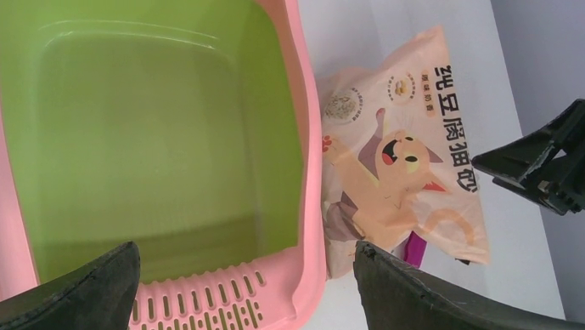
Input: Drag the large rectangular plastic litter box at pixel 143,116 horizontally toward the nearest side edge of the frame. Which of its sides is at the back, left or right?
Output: Right.
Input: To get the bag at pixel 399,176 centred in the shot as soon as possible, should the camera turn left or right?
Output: Right.
